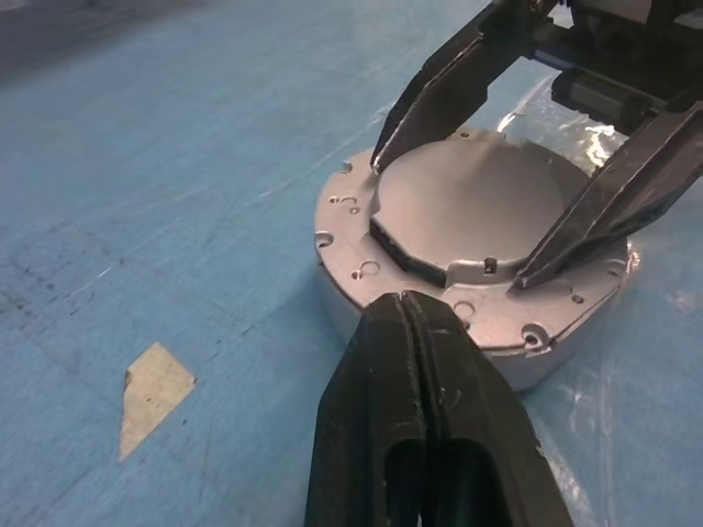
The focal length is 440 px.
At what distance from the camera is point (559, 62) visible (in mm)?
145

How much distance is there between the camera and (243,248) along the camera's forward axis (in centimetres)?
17.7

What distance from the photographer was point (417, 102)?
0.427 ft

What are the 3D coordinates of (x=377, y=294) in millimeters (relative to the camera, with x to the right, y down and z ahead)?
(6, 7, 114)

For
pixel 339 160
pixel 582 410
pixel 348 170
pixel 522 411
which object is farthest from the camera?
pixel 339 160

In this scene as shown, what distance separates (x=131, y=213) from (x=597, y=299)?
18.7cm

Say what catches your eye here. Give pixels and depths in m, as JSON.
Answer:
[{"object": "motor housing", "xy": [354, 305], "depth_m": 0.115}, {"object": "lid", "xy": [483, 191], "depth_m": 0.124}]

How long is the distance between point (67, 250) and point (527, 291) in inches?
7.06

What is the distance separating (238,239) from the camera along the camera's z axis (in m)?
0.18

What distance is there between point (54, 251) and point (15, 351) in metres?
0.05

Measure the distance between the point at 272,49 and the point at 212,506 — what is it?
31.1cm

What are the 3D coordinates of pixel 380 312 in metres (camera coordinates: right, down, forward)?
(0.005, 0.009, 0.087)

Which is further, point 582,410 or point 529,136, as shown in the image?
point 529,136

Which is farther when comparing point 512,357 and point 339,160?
point 339,160

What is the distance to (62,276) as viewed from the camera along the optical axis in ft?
0.56

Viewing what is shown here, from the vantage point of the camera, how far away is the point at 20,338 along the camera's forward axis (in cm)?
15.0

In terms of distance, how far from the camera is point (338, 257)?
0.404ft

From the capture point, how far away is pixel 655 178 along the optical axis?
99mm
